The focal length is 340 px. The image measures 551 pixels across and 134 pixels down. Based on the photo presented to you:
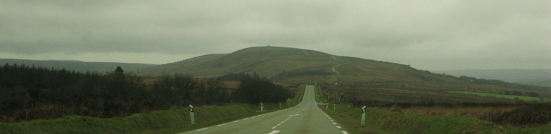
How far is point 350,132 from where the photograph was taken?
608 inches

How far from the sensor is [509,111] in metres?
12.5

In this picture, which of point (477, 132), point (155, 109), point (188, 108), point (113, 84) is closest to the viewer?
point (477, 132)

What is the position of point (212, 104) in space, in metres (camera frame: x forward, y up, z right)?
(34.69, -3.86, -6.45)

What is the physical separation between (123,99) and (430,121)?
19219 mm

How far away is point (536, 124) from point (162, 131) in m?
14.8

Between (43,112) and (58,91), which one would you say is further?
(58,91)

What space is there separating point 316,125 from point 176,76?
62.0 meters

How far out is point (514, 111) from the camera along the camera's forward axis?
458 inches

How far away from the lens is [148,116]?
62.6ft

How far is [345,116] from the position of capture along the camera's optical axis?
33.7 meters

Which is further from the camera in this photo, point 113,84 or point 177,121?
point 113,84

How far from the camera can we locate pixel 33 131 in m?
11.6

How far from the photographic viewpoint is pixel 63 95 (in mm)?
16719

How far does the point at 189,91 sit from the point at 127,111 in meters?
52.6

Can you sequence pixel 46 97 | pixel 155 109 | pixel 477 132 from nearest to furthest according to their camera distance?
pixel 477 132
pixel 46 97
pixel 155 109

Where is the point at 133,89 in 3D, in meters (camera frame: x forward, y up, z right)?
(43.97, -2.88, -18.37)

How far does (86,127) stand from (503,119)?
1544 centimetres

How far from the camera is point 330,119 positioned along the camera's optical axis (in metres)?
26.7

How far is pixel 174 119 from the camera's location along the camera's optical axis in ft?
72.2

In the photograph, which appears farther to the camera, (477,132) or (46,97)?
(46,97)

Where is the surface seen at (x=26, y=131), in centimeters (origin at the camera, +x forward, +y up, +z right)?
(1131, -215, -828)

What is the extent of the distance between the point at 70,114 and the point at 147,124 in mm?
4322
